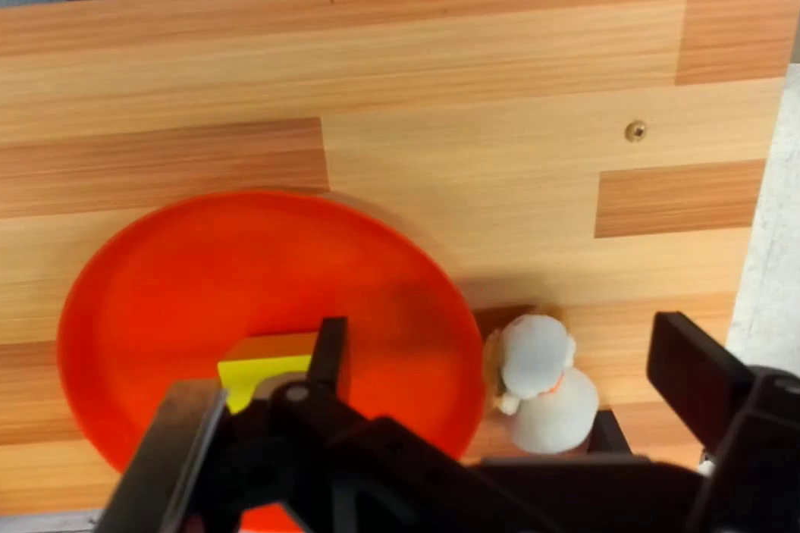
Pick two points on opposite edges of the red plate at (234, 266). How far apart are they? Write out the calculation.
True size ≈ 18.0 cm
Edge pixels: (57, 336), (473, 319)
Size in the image = √((473 - 57)² + (336 - 319)²) = 416 px
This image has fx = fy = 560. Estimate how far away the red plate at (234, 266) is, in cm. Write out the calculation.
Distance = focal length × true size / size in the image = 560 × 18.0 / 416 = 24.2 cm
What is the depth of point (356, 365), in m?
0.265
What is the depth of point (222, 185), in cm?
23.2
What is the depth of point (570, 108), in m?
0.219
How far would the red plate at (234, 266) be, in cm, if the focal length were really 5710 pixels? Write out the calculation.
Distance = focal length × true size / size in the image = 5710 × 18.0 / 416 = 247.1 cm
